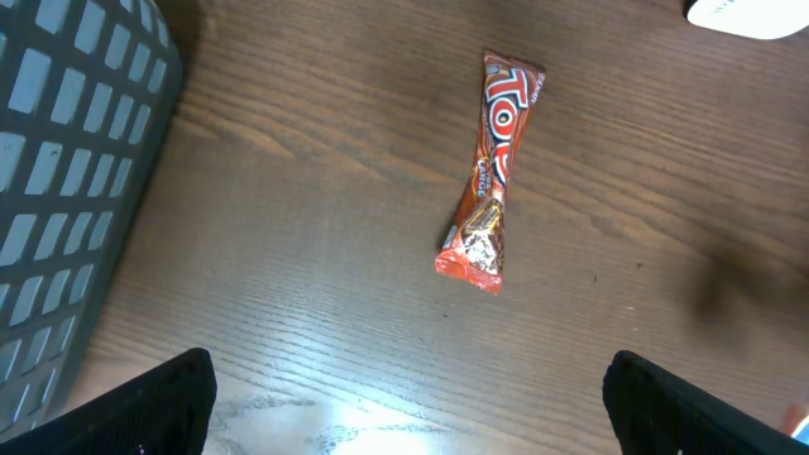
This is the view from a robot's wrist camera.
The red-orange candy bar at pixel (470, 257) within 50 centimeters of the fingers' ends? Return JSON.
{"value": true}
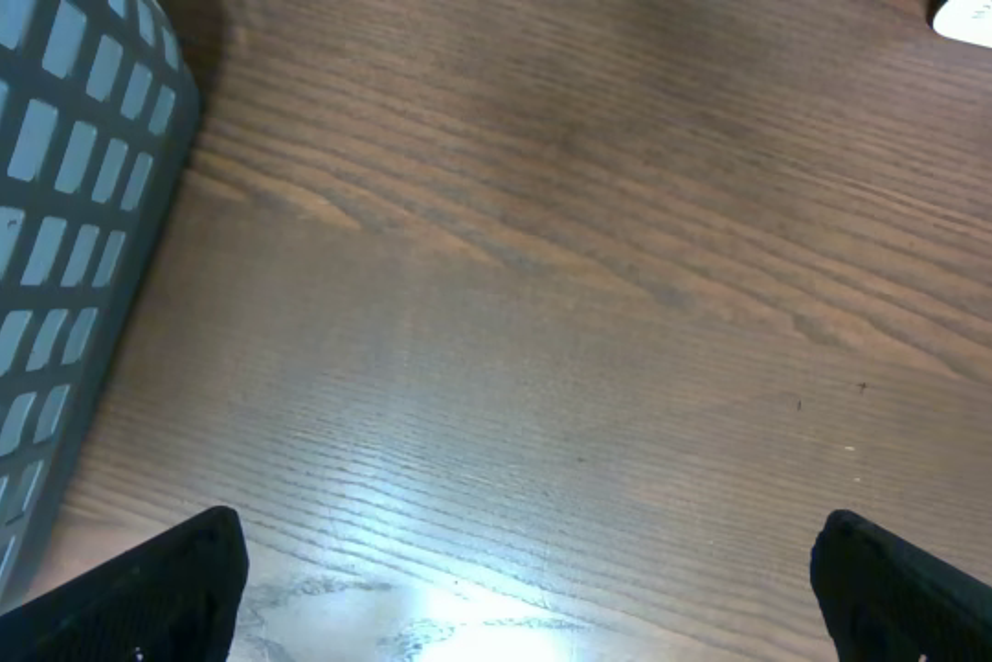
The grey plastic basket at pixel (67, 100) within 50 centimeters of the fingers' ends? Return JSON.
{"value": true}
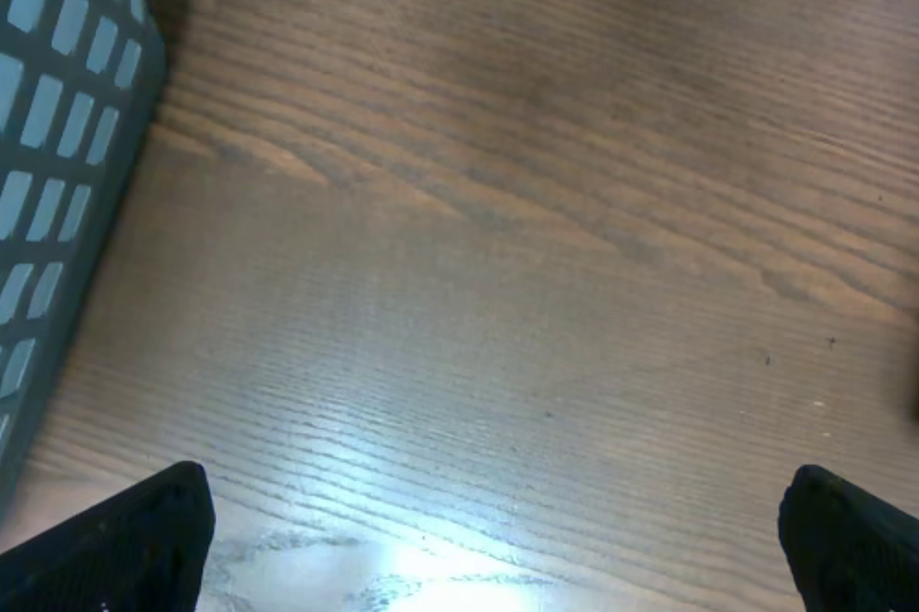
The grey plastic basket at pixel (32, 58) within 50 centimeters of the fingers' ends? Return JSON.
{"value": true}
